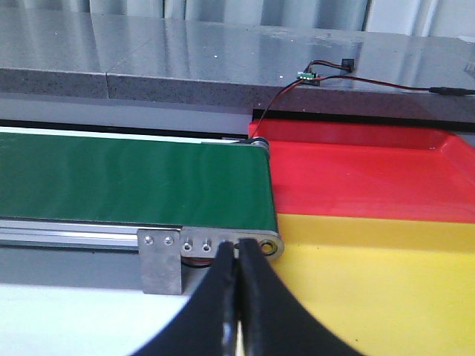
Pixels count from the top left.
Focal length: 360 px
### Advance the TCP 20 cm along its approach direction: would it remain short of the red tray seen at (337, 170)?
Yes.

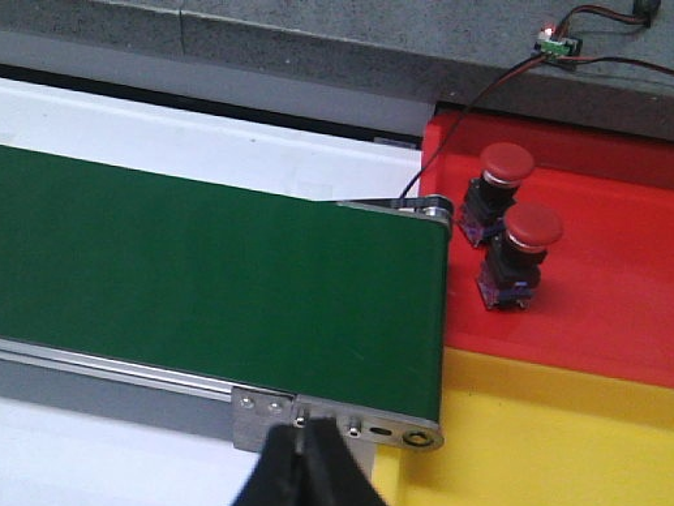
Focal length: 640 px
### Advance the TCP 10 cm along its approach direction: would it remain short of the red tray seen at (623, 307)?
Yes.

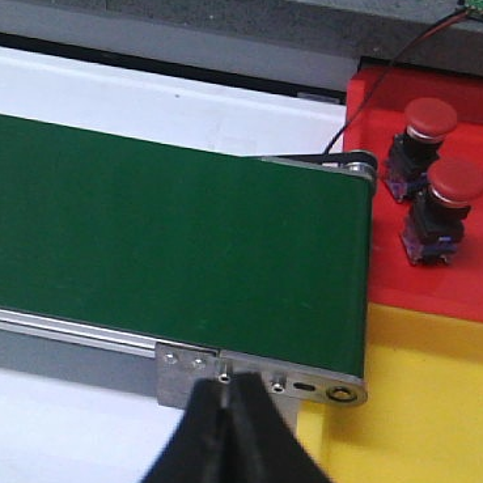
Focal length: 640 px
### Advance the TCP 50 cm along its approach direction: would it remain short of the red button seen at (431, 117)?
No.

